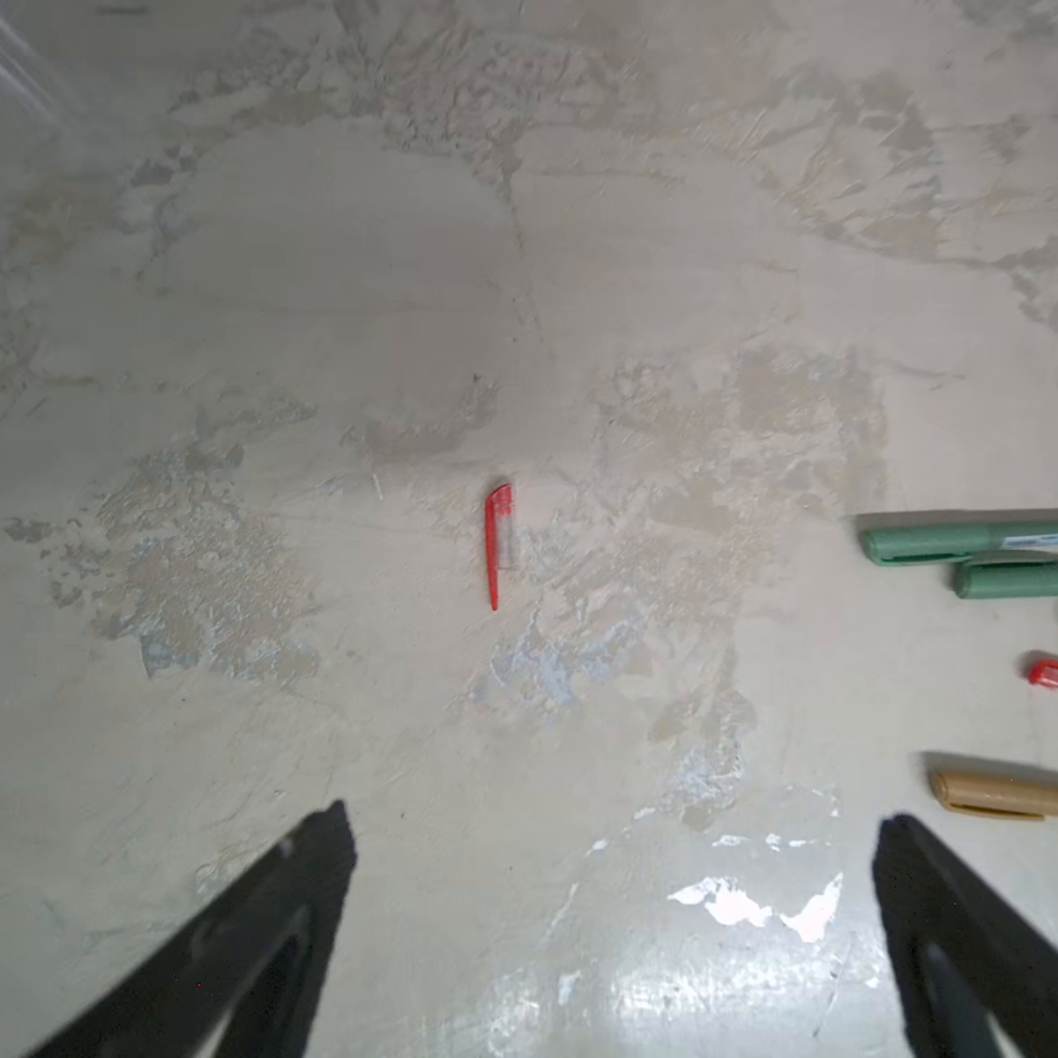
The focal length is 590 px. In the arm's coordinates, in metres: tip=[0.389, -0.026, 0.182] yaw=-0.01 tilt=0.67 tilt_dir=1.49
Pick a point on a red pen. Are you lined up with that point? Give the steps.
Red pen: at (1054, 674)
Going straight down, the gripper lands at: (585, 718)
Offset right in the image ≈ 0.212 m
Offset up in the image ≈ 0.015 m
Image right, in the arm's axes = (cos(yaw), sin(yaw)) = (cos(-0.01), sin(-0.01)) = (1.000, -0.010)
Image up, in the arm's axes = (-sin(yaw), cos(yaw)) = (0.010, 1.000)
Move = offset right * image right + offset up * image up = 0.212 * (1.000, -0.010) + 0.015 * (0.010, 1.000) = (0.212, 0.013) m
Target = tip + move = (0.389, -0.026) + (0.212, 0.013) = (0.601, -0.013) m
Distance to move = sqrt(0.212^2 + 0.013^2) = 0.212 m
Lined up (within 0.02 m)? 0.212 >= 0.02, so no
